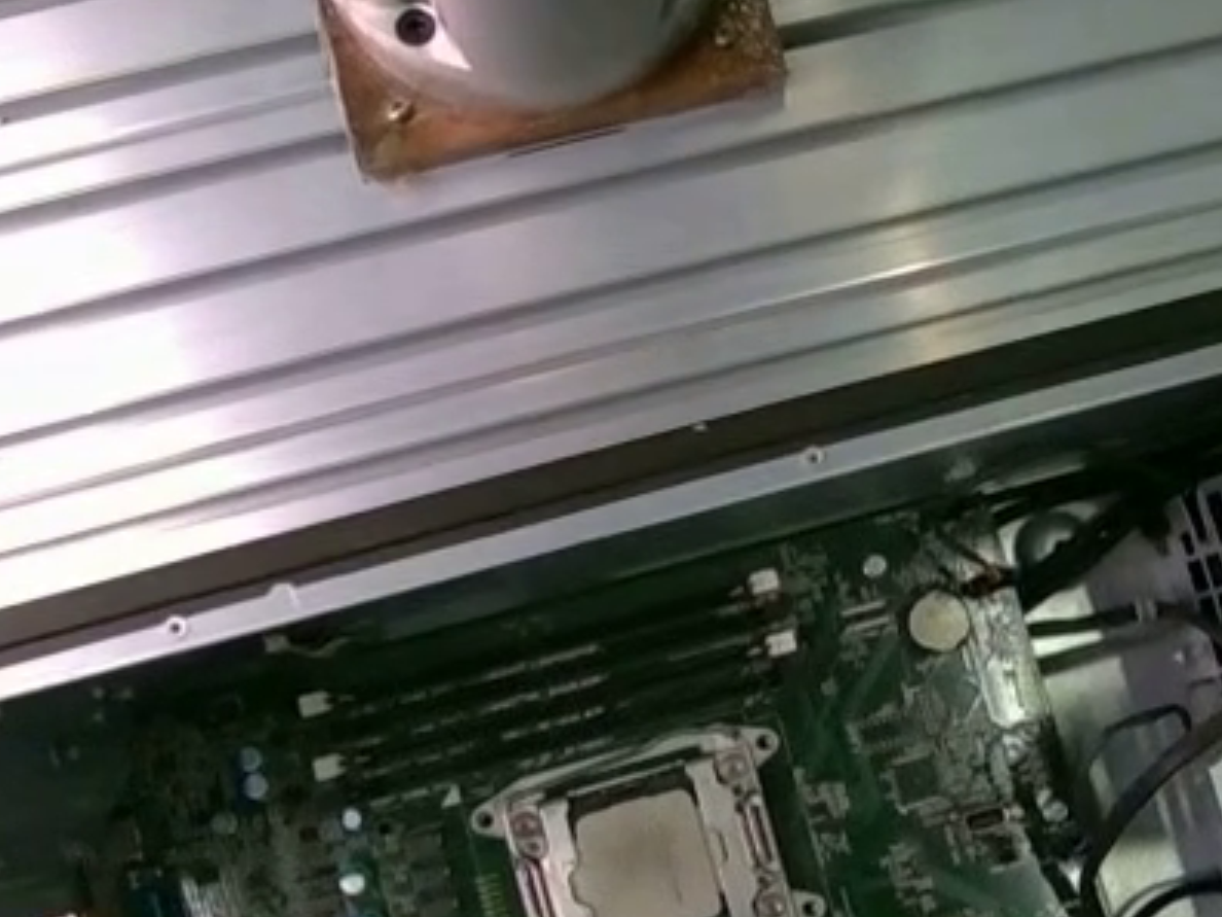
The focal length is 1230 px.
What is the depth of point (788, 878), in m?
0.403
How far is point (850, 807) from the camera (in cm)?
40.6
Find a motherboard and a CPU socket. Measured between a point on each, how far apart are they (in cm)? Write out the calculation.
Motherboard: at (433, 872), depth ≈ 39.3 cm
CPU socket: at (646, 856), depth ≈ 39.4 cm
Difference across the image ≈ 6.9 cm
Depth difference = 39.4 − 39.3 = 0.1 cm
Total distance = √(difference across the image² + depth difference²) = √(6.9² + 0.1²) = 6.9 cm
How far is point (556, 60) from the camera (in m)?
0.410
